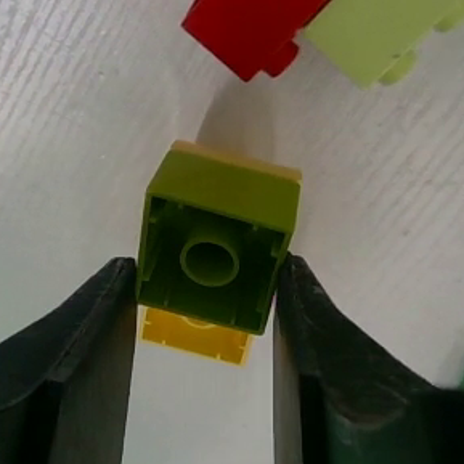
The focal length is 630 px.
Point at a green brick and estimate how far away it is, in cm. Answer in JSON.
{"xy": [220, 212], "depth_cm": 13.0}
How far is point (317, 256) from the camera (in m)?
0.190
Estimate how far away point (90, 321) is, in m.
0.103
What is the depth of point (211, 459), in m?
0.236
